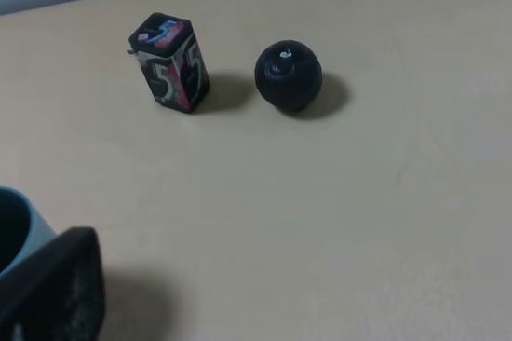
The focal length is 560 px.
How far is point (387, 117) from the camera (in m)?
0.48
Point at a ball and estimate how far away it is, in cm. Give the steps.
Location: (289, 75)
Edge pixels: (263, 50), (313, 100)
Size in pixels = √((313 - 263)² + (100 - 50)²) = 71 px
True size ≈ 6.0 cm
Depth = focal length × true size / size in pixels = 560 × 6.0 / 71 = 47.3 cm
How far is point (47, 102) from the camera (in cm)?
54.3
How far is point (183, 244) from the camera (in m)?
0.42
